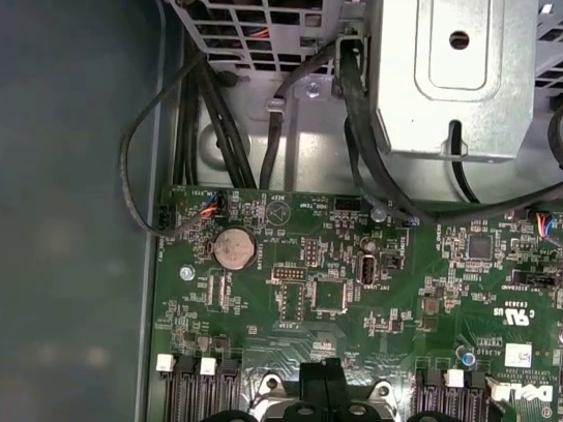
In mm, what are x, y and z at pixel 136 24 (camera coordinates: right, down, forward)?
(-62, -79, 176)

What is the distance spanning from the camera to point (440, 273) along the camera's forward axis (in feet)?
0.663

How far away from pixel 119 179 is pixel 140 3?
0.251 feet

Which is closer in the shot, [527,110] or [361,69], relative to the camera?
[527,110]

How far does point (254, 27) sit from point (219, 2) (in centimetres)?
2.1

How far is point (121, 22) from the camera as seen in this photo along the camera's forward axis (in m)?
0.163

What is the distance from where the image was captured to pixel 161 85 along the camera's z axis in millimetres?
203

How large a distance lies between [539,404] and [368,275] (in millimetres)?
110

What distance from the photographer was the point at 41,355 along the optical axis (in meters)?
0.128

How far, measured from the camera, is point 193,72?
21.9 centimetres

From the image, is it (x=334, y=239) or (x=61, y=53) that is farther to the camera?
(x=334, y=239)

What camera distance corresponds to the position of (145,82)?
18.9cm

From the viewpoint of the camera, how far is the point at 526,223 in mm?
200

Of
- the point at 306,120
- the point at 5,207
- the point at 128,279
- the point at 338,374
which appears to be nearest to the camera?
the point at 5,207

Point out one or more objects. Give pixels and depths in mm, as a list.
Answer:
- motherboard (384, 301): 203 mm
- metal drive cage (456, 52): 123 mm
- coin battery (234, 249): 202 mm

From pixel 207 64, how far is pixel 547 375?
23.2 cm

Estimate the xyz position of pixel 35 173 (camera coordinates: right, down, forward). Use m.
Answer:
(-0.070, -0.011, 0.119)

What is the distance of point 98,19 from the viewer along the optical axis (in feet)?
0.482
